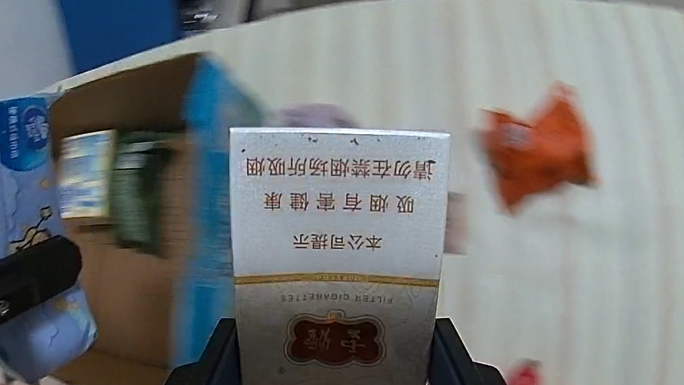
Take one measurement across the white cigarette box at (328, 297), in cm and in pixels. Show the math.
Real span ≈ 5.1 cm
Opposite edges: (234, 296), (437, 299)
Span in the image = √((437 − 234)² + (299 − 296)²) = 203 px
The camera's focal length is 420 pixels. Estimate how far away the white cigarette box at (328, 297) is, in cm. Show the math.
Distance from the camera = focal length × real span ÷ span in the image = 420 × 5.1 ÷ 203 = 10.6 cm
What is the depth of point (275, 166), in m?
0.095
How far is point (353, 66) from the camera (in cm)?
31.4
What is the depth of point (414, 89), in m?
0.297
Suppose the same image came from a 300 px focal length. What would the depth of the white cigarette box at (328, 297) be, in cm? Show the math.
Distance from the camera = focal length × real span ÷ span in the image = 300 × 5.1 ÷ 203 = 7.5 cm
